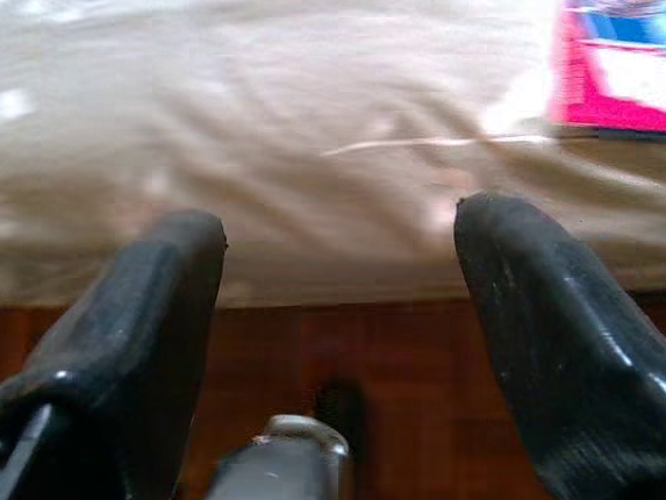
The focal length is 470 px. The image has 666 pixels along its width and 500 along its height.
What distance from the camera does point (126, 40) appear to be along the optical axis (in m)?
0.315

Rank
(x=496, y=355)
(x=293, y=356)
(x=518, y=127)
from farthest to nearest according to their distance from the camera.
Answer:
(x=293, y=356)
(x=518, y=127)
(x=496, y=355)

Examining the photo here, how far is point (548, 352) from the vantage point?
0.211ft

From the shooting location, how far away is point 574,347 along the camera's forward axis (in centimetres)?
5.9

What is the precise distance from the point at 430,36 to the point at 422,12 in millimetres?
19

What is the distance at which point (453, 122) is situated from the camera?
12.29 inches

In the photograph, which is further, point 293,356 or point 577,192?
point 293,356

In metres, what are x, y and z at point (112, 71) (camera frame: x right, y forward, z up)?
(-0.149, 0.312, 0.120)

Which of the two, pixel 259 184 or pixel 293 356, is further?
pixel 293 356

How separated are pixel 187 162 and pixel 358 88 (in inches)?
4.96

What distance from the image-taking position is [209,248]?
0.282ft

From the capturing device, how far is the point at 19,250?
0.360m

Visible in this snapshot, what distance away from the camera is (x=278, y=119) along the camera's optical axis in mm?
313

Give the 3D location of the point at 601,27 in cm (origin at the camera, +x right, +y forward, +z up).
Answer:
(18.4, 31.6, 15.3)

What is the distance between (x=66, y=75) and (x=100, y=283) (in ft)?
1.022

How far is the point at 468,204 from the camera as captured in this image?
0.099 meters

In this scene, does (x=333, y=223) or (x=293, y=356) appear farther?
(x=293, y=356)

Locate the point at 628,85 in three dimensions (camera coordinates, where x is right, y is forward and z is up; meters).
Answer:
(0.198, 0.309, 0.111)

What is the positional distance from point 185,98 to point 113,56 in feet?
0.186

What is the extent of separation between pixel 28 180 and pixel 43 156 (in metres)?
0.021

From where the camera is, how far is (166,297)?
64mm

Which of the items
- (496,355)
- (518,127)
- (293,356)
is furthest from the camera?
(293,356)

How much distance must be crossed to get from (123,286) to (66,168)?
0.298 meters
